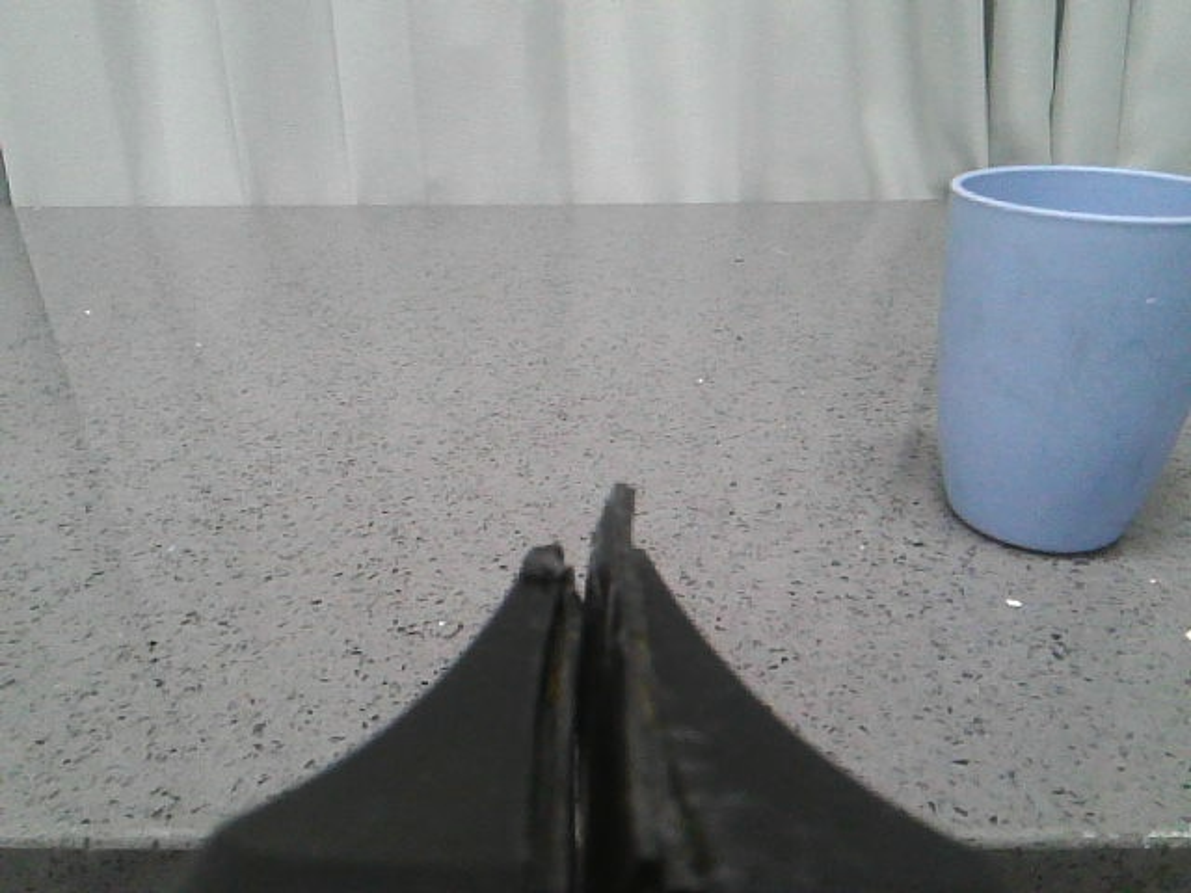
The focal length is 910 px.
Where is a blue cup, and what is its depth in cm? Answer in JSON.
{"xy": [1065, 320], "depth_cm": 24.4}
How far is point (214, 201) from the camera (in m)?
0.771
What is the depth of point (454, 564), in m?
0.279
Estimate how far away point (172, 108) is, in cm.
73.9
